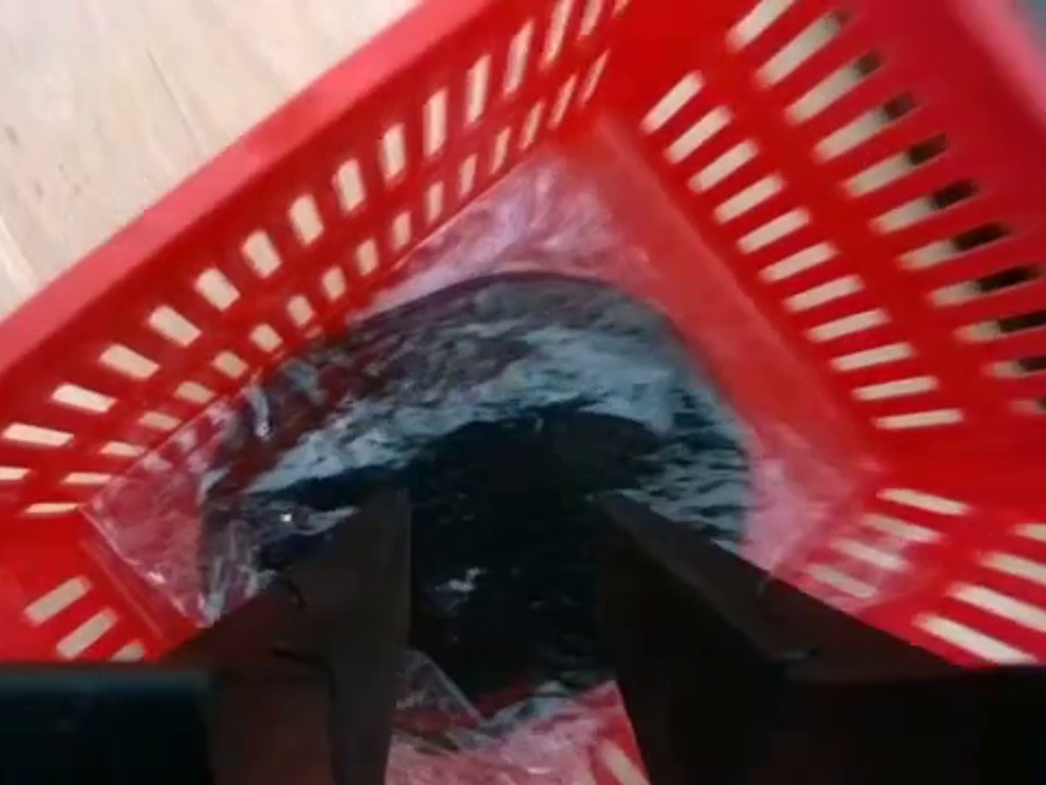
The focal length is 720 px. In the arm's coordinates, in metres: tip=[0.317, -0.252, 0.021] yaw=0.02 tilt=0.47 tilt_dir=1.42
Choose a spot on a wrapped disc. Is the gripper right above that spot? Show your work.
Wrapped disc: at (487, 445)
Where the gripper would land: (481, 516)
Gap right in the picture ≈ 0.001 m
Gap up in the picture ≈ 0.012 m
Picture right, in the arm's axes = (cos(yaw), sin(yaw)) = (cos(0.02), sin(0.02)) = (1.000, 0.020)
Picture up, in the arm's axes = (-sin(yaw), cos(yaw)) = (-0.020, 1.000)
Move = gap right × picture right + gap up × picture up = 0.001 × (1.000, 0.020) + 0.012 × (-0.020, 1.000) = (0.001, 0.012) m
Target = tip + move = (0.317, -0.252) + (0.001, 0.012) = (0.318, -0.240) m
Length of the move = √(0.001² + 0.012²) = 0.012 m
Lined up (within 0.02 m)? 0.012 < 0.02, so yes
